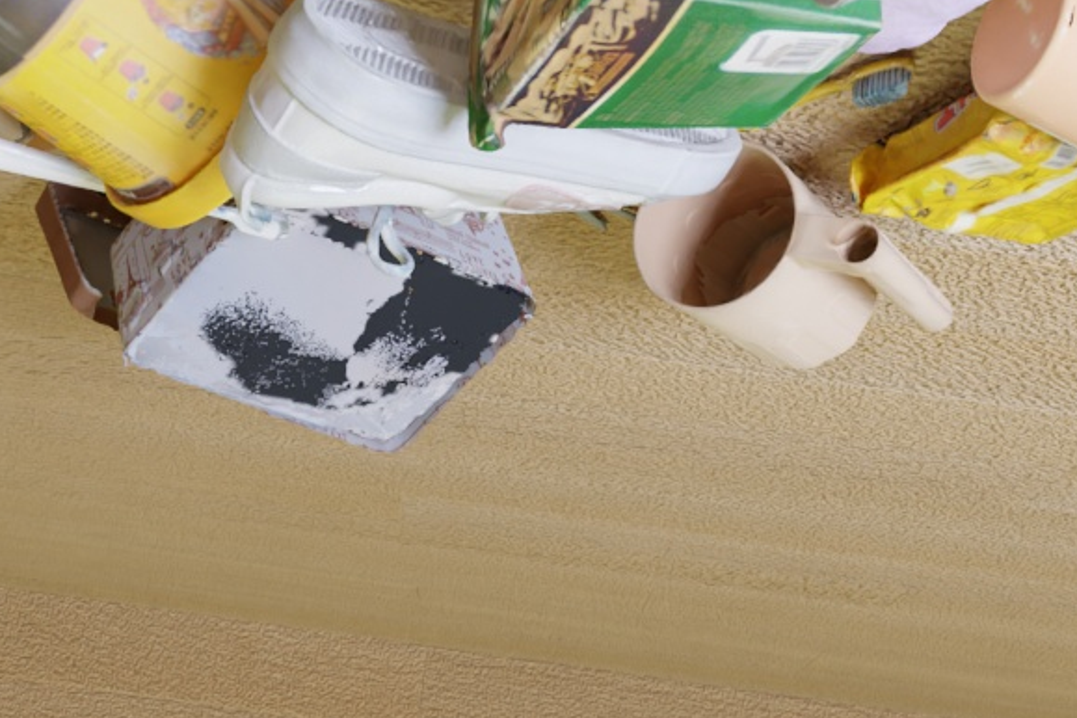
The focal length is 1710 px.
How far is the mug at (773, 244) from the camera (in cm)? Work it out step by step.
Endpoints: (638, 210), (950, 321)
Actual span ≈ 15.6 cm
Span in pixels = √((950 - 638)² + (321 - 210)²) = 331 px
Distance from the camera = focal length × actual span / span in pixels = 1710 × 15.6 / 331 = 80.6 cm
